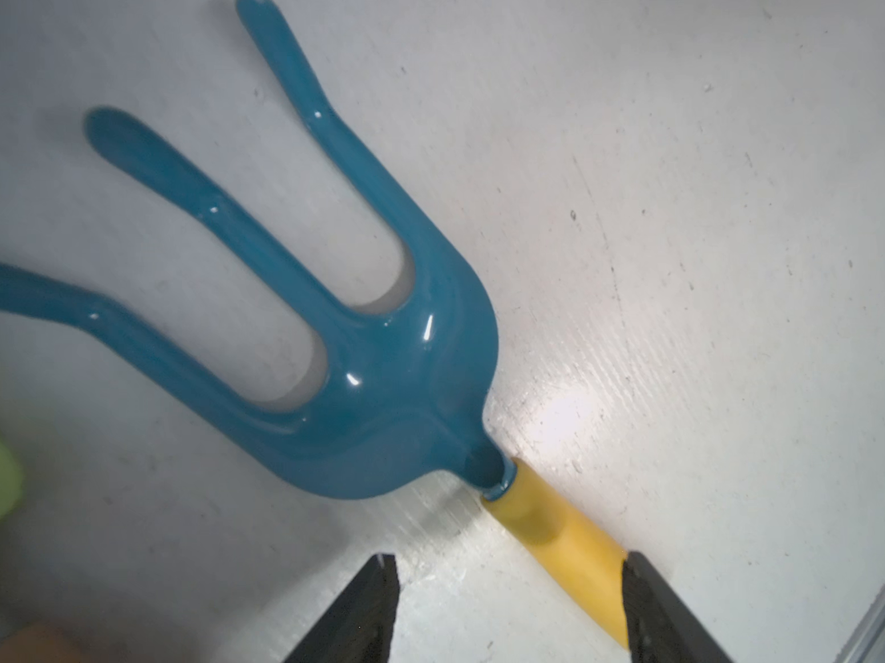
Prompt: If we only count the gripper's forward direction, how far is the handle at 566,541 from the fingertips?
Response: 1.5 cm in the pointing direction.

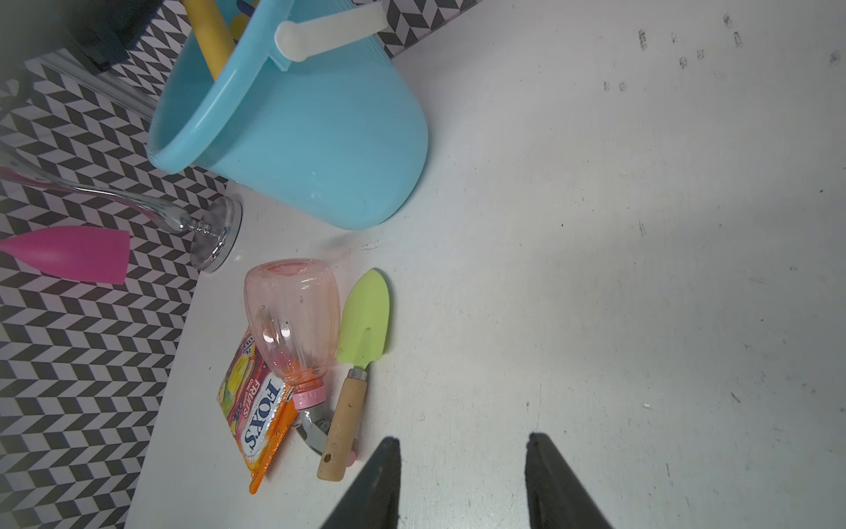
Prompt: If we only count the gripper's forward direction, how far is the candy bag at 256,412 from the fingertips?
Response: 16.8 cm in the pointing direction.

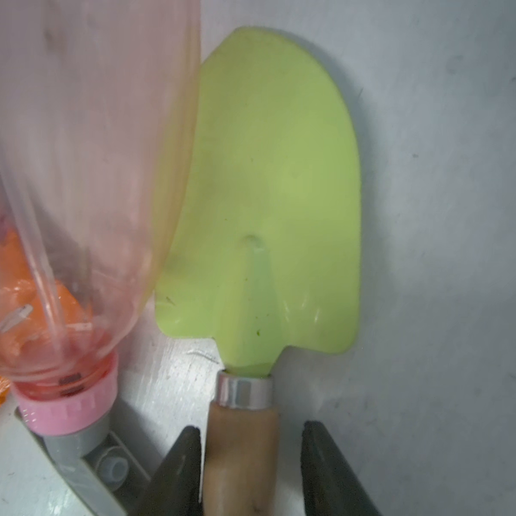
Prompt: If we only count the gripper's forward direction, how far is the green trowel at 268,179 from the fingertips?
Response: 3.1 cm in the pointing direction.

